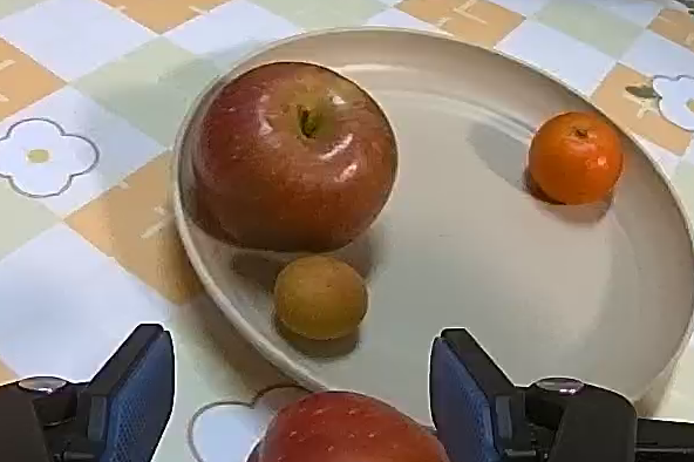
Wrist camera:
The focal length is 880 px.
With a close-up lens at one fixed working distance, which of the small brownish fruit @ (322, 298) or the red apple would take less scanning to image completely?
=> the small brownish fruit
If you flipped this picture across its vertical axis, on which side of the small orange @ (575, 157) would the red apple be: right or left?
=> right
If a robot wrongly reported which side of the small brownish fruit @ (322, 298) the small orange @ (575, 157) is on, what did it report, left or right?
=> left
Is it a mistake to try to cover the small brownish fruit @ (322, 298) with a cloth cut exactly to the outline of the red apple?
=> no
